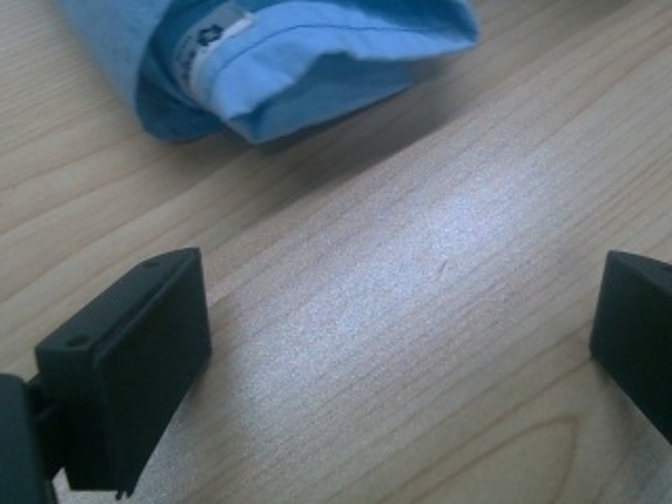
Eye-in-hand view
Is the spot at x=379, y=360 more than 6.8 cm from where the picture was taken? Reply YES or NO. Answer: YES
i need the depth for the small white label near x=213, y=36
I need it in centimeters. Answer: 10.1 cm
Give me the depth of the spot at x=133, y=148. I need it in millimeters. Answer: 130 mm
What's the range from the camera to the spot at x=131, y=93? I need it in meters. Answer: 0.111 m
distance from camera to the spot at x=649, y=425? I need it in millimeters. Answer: 90 mm
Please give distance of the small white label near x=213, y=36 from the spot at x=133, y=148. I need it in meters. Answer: 0.045 m
